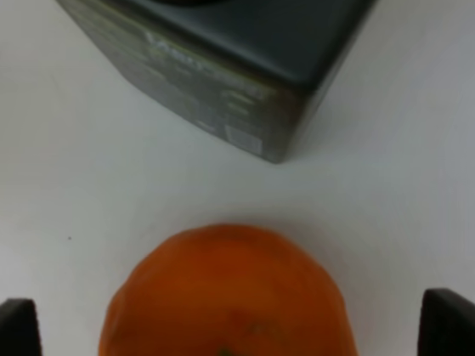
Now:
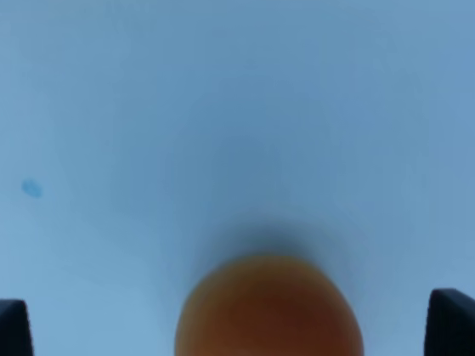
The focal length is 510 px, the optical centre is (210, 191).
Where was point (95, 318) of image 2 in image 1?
out of view
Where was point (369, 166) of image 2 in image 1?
out of view
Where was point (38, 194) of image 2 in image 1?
out of view
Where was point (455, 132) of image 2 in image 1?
out of view
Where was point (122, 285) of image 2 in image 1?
out of view
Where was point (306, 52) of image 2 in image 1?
out of view
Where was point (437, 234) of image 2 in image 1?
out of view
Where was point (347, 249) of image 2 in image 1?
out of view
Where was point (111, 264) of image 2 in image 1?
out of view
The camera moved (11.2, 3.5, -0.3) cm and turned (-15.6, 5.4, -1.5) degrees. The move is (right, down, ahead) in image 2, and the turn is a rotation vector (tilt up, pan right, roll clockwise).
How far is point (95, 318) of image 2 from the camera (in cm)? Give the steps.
In image 1: out of view, so can't triangulate
Depth by eye: about 20.9 cm
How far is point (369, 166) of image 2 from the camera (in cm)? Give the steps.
In image 1: out of view, so can't triangulate
Depth by eye: about 20.4 cm
